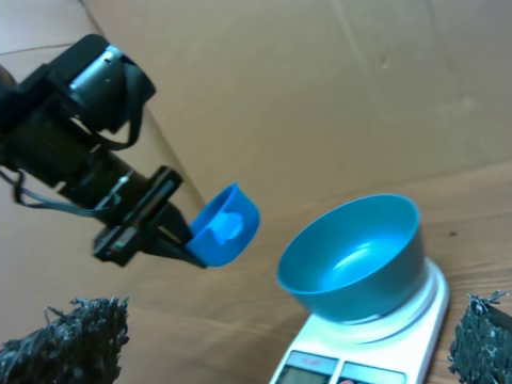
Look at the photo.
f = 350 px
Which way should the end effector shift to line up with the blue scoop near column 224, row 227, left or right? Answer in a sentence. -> Aligning the TCP with the blue scoop near column 224, row 227 requires a shift to the left.
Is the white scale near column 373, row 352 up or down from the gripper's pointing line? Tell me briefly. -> Move down.
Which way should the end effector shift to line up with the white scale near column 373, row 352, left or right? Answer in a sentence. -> Aligning the TCP with the white scale requires a shift to the right.
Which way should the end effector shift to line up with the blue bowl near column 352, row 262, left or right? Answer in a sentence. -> Aligning the TCP with the blue bowl near column 352, row 262 requires a shift to the right.
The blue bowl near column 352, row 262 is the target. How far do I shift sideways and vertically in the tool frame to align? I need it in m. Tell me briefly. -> Move 0.069 m right and 0.192 m down.
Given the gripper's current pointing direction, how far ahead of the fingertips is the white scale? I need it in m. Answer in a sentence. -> The forward distance from the fingertips along the gripper's axis to the white scale is 0.160 m.
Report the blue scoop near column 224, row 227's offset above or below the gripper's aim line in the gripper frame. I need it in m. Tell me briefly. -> Go 0.097 m down.
